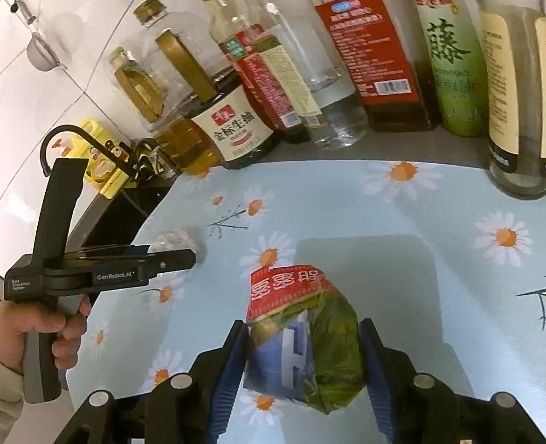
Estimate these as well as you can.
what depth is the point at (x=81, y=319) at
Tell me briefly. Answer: Approximately 20 cm.
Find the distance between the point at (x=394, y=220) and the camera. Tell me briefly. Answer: Estimated at 19 cm.
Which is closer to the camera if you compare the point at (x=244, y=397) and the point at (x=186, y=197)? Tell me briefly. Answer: The nearer one is the point at (x=244, y=397).
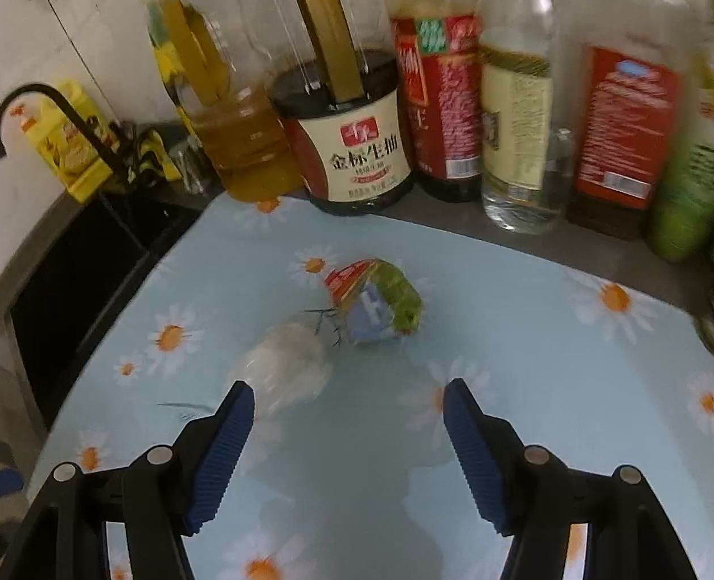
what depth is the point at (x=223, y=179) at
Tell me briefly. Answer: Approximately 33 cm.
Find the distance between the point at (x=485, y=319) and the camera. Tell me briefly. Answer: Estimated at 21 cm.
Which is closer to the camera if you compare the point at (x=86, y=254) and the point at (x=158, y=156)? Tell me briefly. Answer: The nearer one is the point at (x=158, y=156).
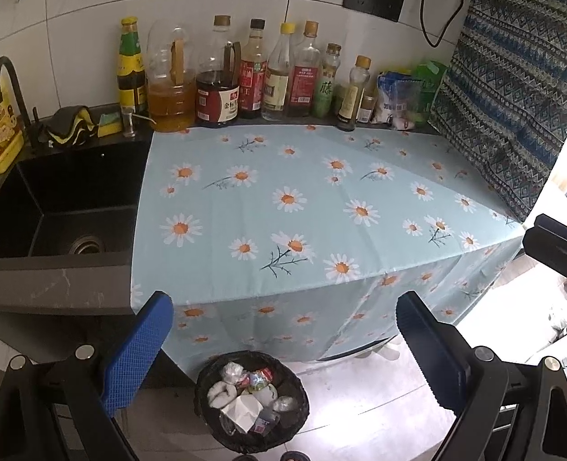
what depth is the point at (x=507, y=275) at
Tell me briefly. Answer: Approximately 158 cm.
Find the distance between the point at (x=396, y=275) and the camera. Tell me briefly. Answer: Estimated at 43 cm.
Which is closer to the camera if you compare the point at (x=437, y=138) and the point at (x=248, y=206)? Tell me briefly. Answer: The nearer one is the point at (x=248, y=206).
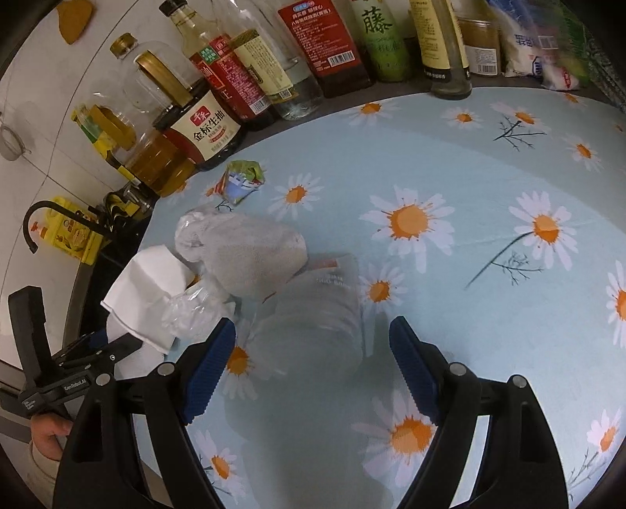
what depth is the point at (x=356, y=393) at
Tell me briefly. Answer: Approximately 12 cm.
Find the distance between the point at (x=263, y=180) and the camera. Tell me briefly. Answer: Estimated at 24 cm.
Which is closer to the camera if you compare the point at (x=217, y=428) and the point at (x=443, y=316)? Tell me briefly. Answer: The nearer one is the point at (x=443, y=316).
